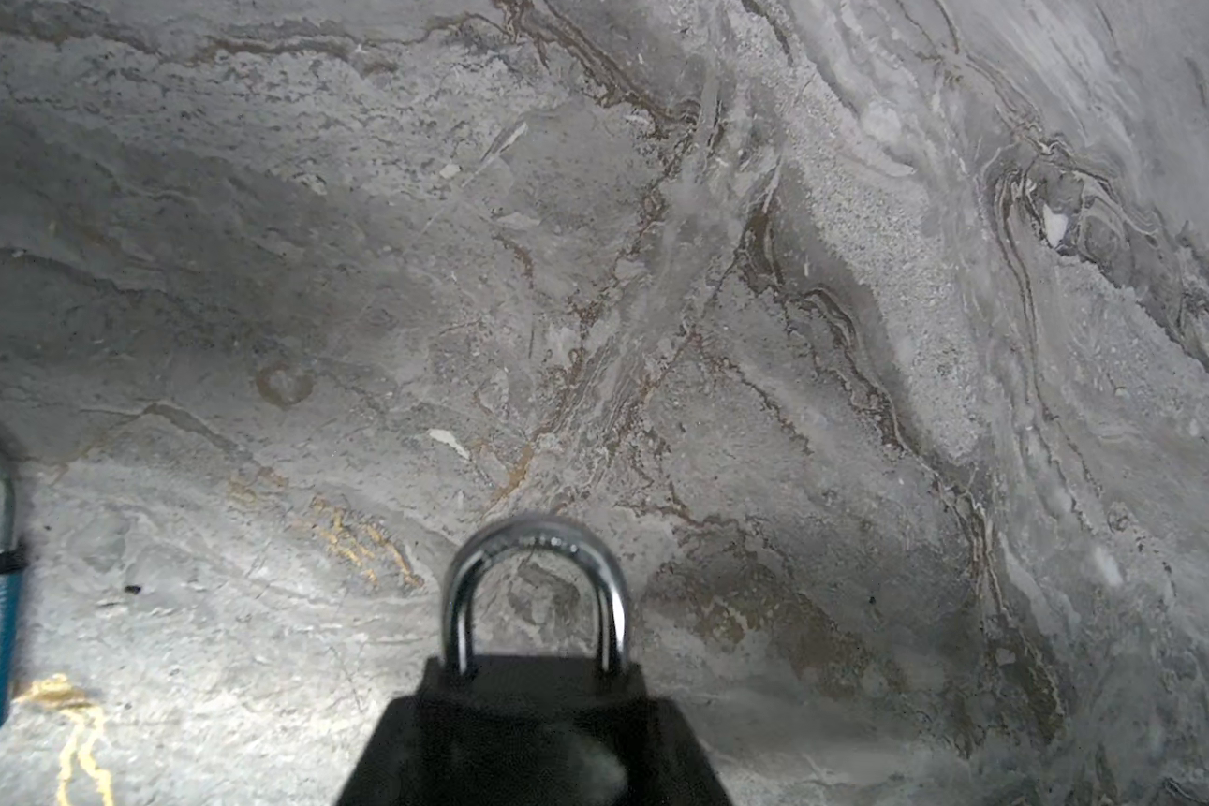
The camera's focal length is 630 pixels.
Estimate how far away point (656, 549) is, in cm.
22.8
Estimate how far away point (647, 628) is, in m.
0.227
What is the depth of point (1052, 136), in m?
0.320
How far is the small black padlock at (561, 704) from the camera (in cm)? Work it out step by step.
Real size ≈ 3.1 cm
Endpoints: (419, 704), (646, 704)
Size in pixels = 646 − 419 = 227 px
Distance = focal length × real size / size in pixels = 630 × 3.1 / 227 = 8.6 cm
